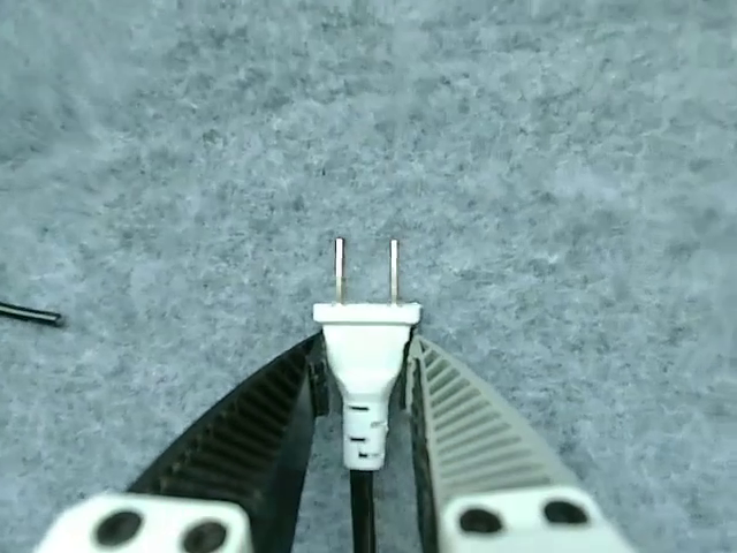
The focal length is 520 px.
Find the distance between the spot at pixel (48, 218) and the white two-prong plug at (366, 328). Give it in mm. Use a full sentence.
A string stretched from the spot at pixel (48, 218) to the white two-prong plug at (366, 328) would measure 81 mm.
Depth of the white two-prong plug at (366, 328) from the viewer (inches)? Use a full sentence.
The camera is separated from the white two-prong plug at (366, 328) by 4.8 in.
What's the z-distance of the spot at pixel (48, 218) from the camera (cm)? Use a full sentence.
Relative to the camera, the spot at pixel (48, 218) sits at a depth of 12.6 cm.
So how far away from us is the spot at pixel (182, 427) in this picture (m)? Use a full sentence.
The estimated depth of the spot at pixel (182, 427) from the camera is 0.139 m.
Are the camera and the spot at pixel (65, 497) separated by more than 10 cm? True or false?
True.
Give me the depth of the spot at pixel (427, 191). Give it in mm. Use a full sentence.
The distance from the camera to the spot at pixel (427, 191) is 117 mm.
